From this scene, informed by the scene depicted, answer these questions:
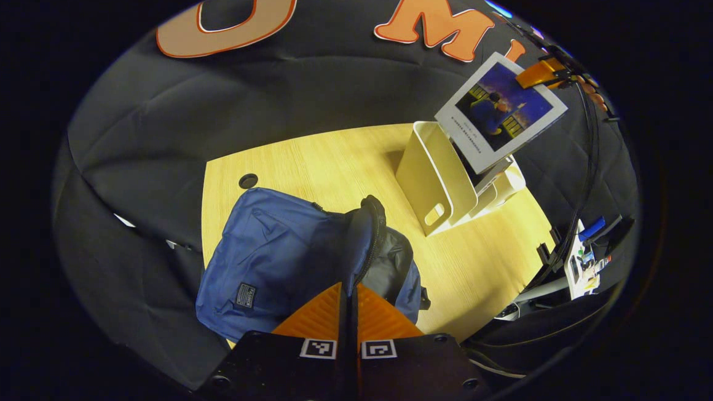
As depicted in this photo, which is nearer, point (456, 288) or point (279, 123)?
point (456, 288)

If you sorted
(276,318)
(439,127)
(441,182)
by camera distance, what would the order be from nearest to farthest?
(276,318) < (441,182) < (439,127)

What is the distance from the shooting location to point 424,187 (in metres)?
0.442

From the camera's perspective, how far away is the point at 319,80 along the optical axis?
39.1cm

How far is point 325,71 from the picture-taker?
0.365 m

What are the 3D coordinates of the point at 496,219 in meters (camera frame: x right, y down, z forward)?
(0.474, 0.068, 0.540)

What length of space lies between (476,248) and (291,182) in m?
0.564

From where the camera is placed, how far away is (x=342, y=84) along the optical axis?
42.8 cm

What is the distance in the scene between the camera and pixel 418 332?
0.245ft

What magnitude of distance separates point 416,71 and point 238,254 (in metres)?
0.645

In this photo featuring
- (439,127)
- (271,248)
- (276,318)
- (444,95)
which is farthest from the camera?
(444,95)

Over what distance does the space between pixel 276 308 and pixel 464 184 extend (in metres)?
0.483

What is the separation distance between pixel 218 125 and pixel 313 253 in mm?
442

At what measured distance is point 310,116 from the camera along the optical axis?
519 mm

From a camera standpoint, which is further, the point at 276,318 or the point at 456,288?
the point at 456,288

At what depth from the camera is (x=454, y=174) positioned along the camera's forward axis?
45.0cm

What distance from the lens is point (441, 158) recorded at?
0.479 m

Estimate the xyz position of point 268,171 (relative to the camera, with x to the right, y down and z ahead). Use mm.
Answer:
(-254, -98, 523)

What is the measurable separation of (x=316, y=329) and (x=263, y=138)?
1.967ft

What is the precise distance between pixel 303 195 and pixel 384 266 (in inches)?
11.07

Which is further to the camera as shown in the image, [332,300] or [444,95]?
[444,95]

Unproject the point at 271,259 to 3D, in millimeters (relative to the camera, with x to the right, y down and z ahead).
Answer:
(-137, 108, 286)

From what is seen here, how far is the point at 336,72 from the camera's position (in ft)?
1.246
